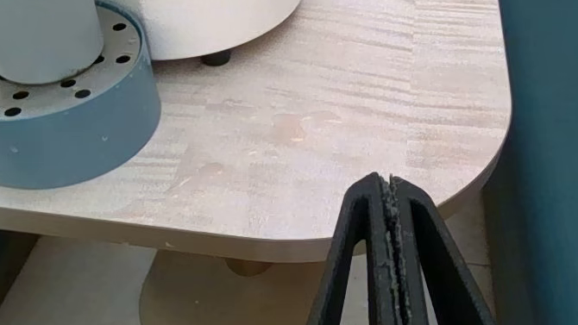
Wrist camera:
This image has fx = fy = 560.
**In this picture, how far from the camera is the blue perforated drip tray at pixel (47, 135)?**
29.4 centimeters.

**In terms of depth, which comes first from the camera: the point at (555, 166) or the point at (366, 113)?**
The point at (366, 113).

**The point at (70, 254) is how far from the camera?**
119.0 centimeters.

**Need depth of the point at (140, 288) from the camera.**
112.1 centimeters.

**Estimate the real-world distance between the point at (254, 236) and the blue perforated drip tray at pixel (47, 135).**
11.5 centimeters.

